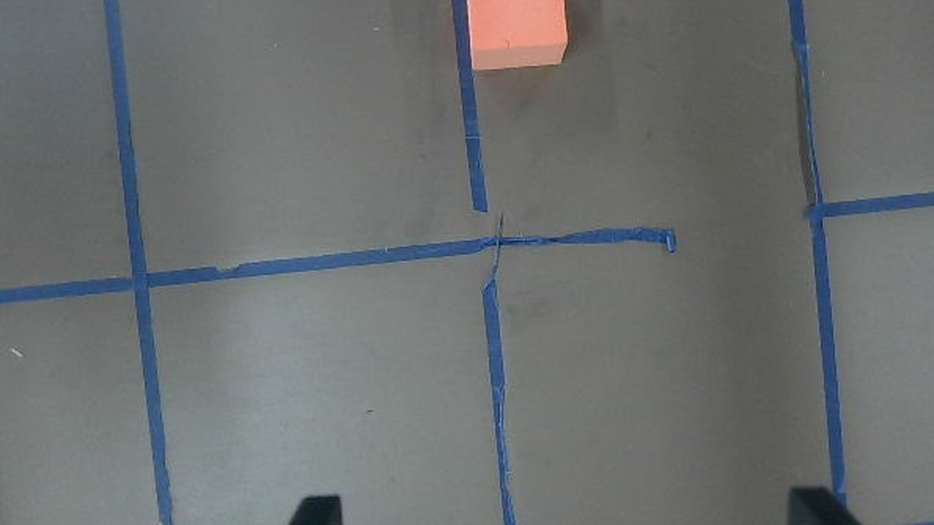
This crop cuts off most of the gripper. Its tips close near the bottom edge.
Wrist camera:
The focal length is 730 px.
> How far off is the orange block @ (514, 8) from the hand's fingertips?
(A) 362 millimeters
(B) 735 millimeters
(A)
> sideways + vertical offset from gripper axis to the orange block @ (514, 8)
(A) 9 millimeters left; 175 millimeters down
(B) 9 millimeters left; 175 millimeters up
(B)
